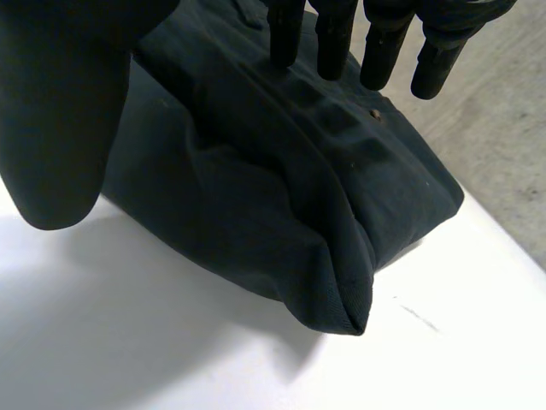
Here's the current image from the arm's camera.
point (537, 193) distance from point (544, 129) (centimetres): 11
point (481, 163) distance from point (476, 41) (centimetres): 23
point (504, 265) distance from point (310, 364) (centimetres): 41
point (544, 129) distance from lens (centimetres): 57
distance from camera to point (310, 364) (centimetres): 15
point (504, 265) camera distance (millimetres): 443
